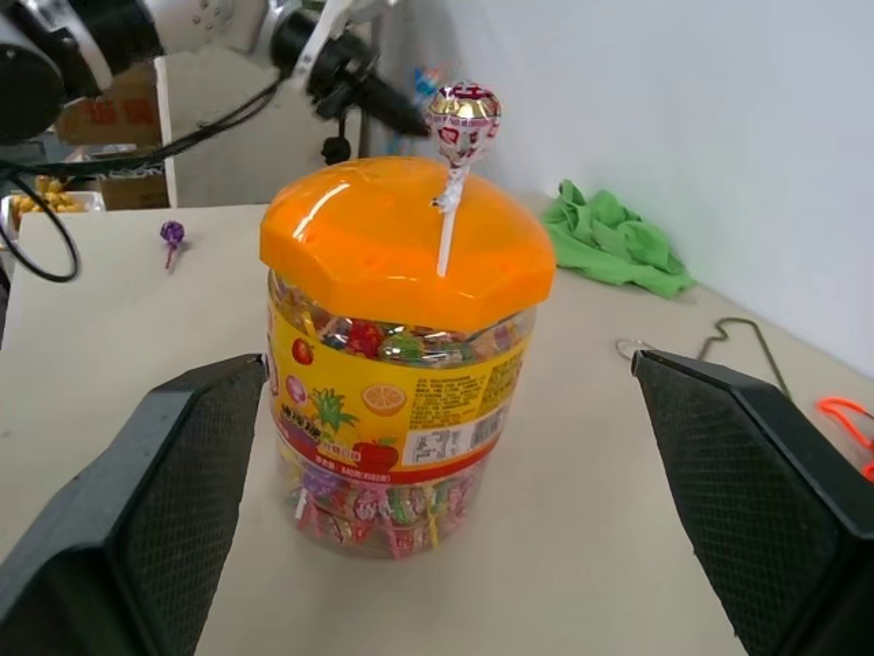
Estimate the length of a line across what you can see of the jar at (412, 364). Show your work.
True size ~ 13.0 cm
Endpoints: (268, 318), (511, 396)
Size in the image = sqrt((511 - 268)**2 + (396 - 318)**2) = 255 px
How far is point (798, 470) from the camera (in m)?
0.061
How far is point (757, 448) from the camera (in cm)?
6.7
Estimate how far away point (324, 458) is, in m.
0.269
